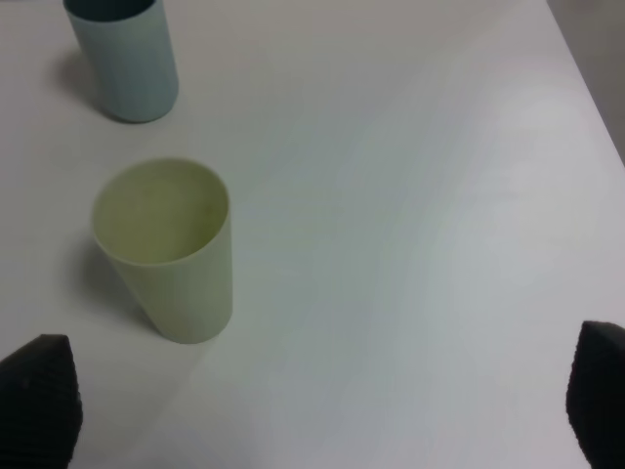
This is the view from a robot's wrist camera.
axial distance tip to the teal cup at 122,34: 0.356 meters
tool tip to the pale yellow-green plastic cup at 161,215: 0.269 meters
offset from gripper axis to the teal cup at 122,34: left: 0.129 meters, then up: 0.040 meters
